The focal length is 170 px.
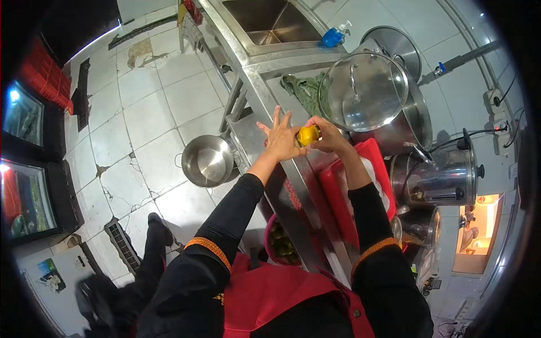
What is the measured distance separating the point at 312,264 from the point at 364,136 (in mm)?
693

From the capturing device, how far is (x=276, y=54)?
1.666 feet

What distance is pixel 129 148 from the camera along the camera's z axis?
39.44 inches

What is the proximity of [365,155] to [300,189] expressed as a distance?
251 mm

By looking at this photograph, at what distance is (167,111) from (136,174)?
1.781 feet

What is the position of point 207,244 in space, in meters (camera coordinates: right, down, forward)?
(-0.095, 0.119, 0.248)

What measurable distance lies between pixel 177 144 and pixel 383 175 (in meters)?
1.27

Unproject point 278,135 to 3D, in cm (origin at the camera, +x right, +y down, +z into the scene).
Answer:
(2.9, -8.4, 42.3)

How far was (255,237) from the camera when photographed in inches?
49.15

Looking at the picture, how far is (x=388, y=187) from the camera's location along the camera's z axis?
1.592ft

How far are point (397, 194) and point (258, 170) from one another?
21.21 inches

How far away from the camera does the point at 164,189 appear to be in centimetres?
108.6

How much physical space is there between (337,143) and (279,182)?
1.709 ft

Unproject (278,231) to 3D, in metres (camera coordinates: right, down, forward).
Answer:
(0.066, 0.361, 0.983)

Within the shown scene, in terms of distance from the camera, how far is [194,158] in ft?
3.75

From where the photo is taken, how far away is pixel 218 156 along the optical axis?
1190mm

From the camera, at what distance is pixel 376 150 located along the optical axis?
0.47 meters

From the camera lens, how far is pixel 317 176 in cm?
48.8
